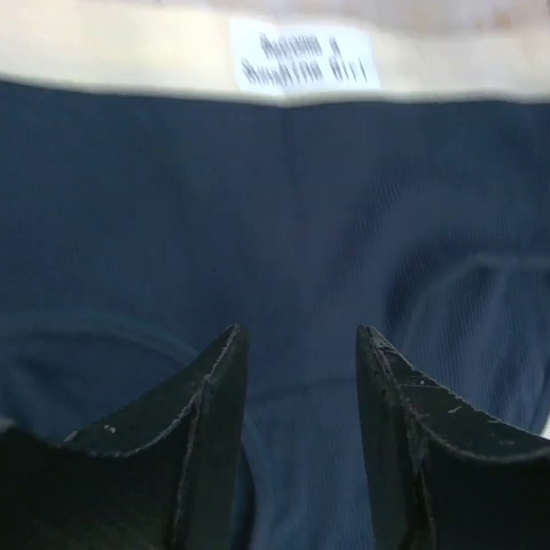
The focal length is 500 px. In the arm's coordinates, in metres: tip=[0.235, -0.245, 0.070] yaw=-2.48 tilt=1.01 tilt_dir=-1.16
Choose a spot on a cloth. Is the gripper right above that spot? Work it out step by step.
Cloth: pixel (151, 205)
Going straight down, the gripper lands at: (251, 334)
Gap right in the picture ≈ -0.040 m
Gap up in the picture ≈ 0.049 m
Picture right, in the arm's axes = (cos(yaw), sin(yaw)) = (cos(-2.48), sin(-2.48)) = (-0.789, -0.614)
Picture up, in the arm's axes = (-sin(yaw), cos(yaw)) = (0.614, -0.789)
Move = gap right * picture right + gap up * picture up = -0.040 * (-0.789, -0.614) + 0.049 * (0.614, -0.789) = (0.062, -0.014) m
New position = tip + move = (0.235, -0.245) + (0.062, -0.014) = (0.297, -0.259) m
Length of the move = sqrt(0.062^2 + (-0.014)^2) = 0.064 m
Lined up (within 0.02 m)? 0.064 >= 0.02, so no
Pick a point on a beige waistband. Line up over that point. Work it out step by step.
Beige waistband: pixel (122, 46)
Going straight down, the gripper lands at: (251, 334)
Gap right in the picture ≈ -0.053 m
Gap up in the picture ≈ 0.109 m
Picture right, in the arm's axes = (cos(yaw), sin(yaw)) = (cos(-2.48), sin(-2.48)) = (-0.789, -0.614)
Picture up, in the arm's axes = (-sin(yaw), cos(yaw)) = (0.614, -0.789)
Move = gap right * picture right + gap up * picture up = -0.053 * (-0.789, -0.614) + 0.109 * (0.614, -0.789) = (0.109, -0.053) m
New position = tip + move = (0.235, -0.245) + (0.109, -0.053) = (0.344, -0.298) m
Length of the move = sqrt(0.109^2 + (-0.053)^2) = 0.121 m
Lined up to begin with (within 0.02 m)? 0.121 >= 0.02, so no
